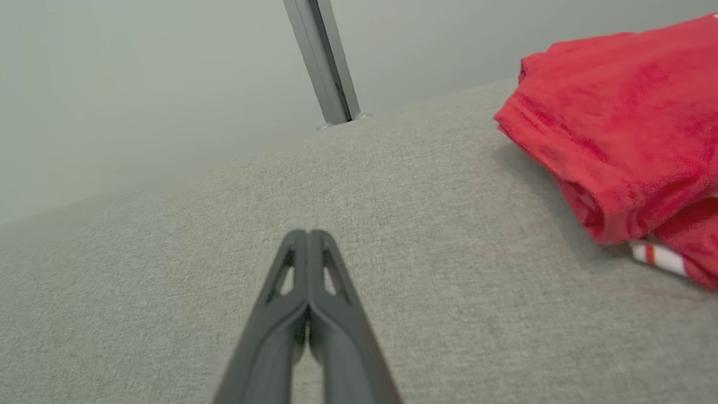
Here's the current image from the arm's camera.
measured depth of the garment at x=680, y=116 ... 0.190 m
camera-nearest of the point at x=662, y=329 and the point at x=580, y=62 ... The point at x=662, y=329
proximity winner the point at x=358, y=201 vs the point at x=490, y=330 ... The point at x=490, y=330
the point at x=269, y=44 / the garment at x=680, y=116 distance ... 0.578 m
